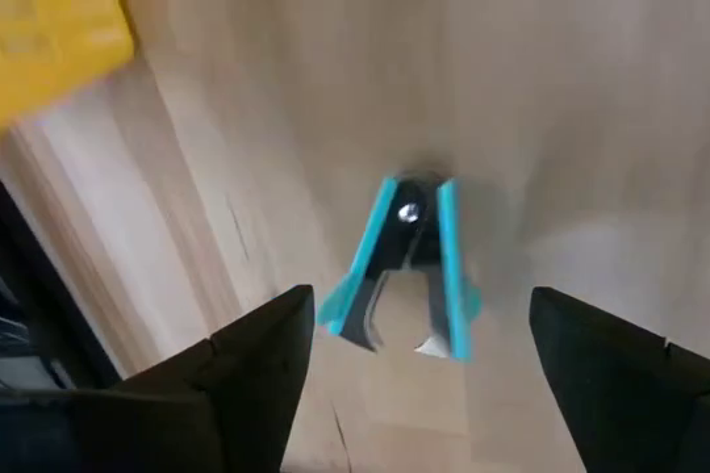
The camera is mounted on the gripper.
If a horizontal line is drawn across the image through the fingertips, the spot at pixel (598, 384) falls below it.
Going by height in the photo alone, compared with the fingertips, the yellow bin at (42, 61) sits higher.
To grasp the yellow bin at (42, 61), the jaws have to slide left.
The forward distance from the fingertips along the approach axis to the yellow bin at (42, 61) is 22 mm.
